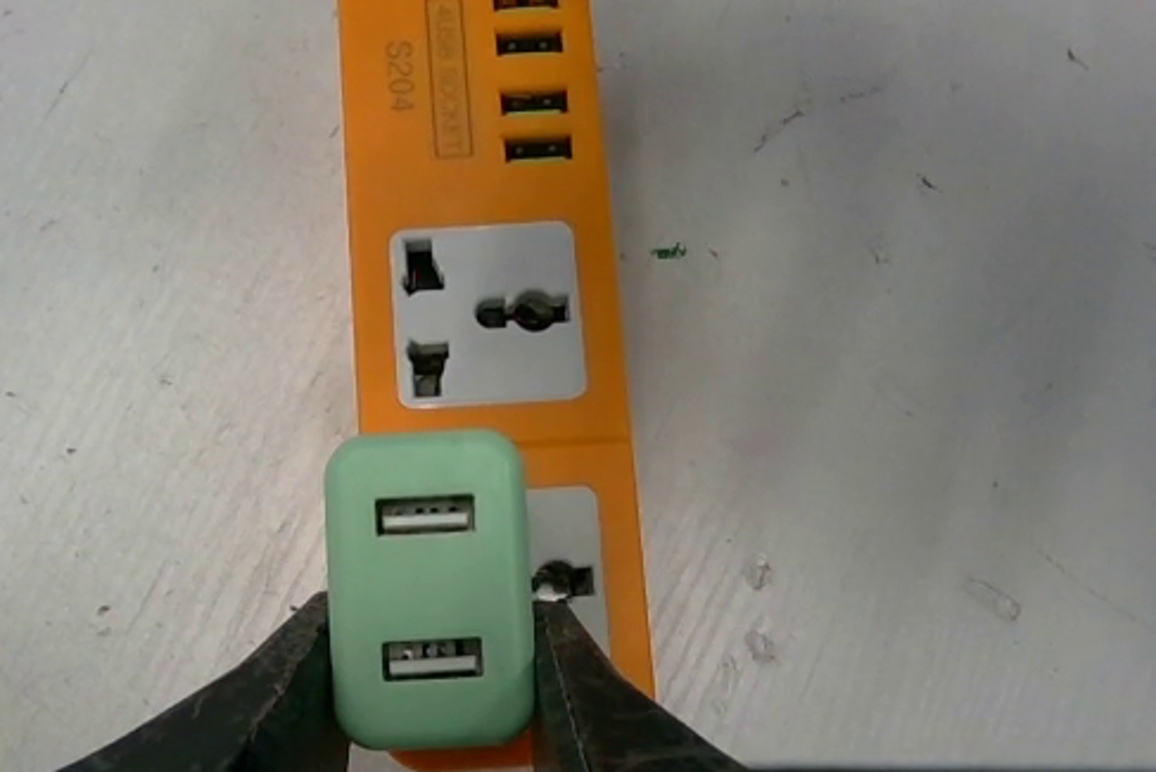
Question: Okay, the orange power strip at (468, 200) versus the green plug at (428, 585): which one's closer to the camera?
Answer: the green plug

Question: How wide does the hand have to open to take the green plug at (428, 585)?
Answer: 2.5 centimetres

